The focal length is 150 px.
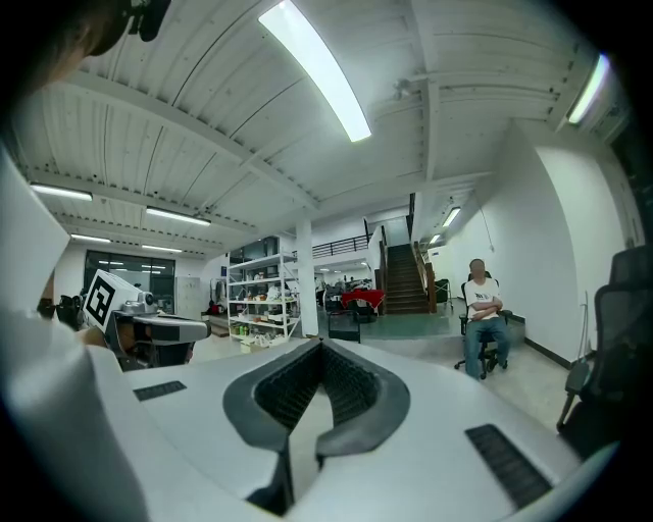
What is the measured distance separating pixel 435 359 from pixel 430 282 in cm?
221.8

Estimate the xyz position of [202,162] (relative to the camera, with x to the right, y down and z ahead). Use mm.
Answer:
(-1582, -1325, 1489)

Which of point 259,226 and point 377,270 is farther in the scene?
point 377,270

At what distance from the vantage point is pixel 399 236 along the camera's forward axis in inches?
314.11

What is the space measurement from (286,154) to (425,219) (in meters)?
3.576

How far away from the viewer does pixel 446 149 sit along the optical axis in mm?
1498

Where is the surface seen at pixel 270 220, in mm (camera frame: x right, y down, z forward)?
(-1279, -1046, 3542)

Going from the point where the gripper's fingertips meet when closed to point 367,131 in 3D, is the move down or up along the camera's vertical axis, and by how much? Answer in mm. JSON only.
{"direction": "up", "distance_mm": 1181}

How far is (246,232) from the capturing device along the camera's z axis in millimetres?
3641

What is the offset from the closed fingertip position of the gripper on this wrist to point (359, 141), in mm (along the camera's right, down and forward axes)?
(435, -1537, 1447)

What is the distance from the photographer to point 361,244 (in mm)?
7871

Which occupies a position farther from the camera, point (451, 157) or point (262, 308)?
point (262, 308)

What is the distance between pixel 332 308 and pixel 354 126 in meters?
4.716

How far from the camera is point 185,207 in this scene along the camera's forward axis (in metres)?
2.305

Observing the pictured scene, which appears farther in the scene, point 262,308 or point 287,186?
point 262,308

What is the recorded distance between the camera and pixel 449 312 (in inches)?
120.06

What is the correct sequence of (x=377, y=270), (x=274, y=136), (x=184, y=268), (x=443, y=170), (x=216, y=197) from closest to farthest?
(x=274, y=136)
(x=443, y=170)
(x=216, y=197)
(x=377, y=270)
(x=184, y=268)

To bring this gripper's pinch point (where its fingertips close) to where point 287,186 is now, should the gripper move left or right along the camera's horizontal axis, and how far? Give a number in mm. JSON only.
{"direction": "left", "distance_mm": 545}

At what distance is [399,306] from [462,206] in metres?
3.188

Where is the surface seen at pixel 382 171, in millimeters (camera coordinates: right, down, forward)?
(902, -1441, 2120)

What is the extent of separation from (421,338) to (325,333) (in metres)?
1.727

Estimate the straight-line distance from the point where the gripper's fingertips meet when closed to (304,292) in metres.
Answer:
2.860

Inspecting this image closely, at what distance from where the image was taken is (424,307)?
3.591 m

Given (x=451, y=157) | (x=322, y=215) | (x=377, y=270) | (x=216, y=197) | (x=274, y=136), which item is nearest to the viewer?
(x=274, y=136)

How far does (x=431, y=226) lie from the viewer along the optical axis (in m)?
4.404

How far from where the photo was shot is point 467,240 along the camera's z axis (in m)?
3.184

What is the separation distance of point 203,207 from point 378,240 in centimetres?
562.7
